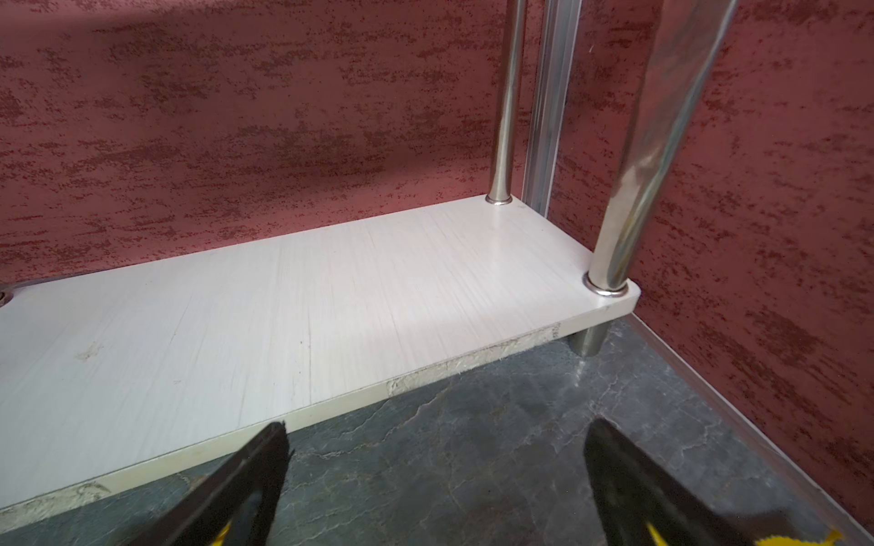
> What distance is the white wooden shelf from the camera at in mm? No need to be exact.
181
